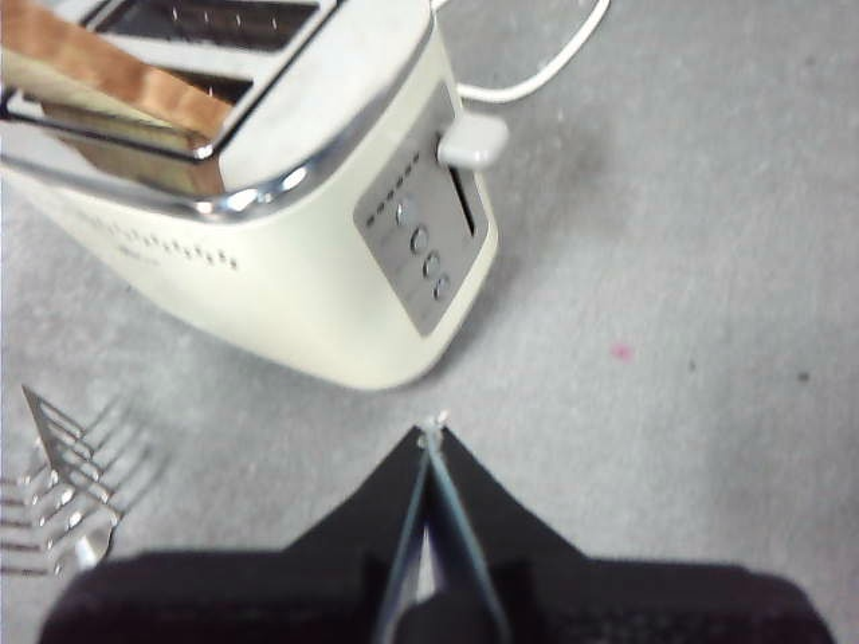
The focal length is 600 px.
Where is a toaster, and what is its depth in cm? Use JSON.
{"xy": [320, 234], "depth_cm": 24.2}
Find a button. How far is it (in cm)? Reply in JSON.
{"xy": [419, 238], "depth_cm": 29.1}
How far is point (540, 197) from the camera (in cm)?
42.1
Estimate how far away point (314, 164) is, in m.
0.227
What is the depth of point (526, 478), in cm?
32.7
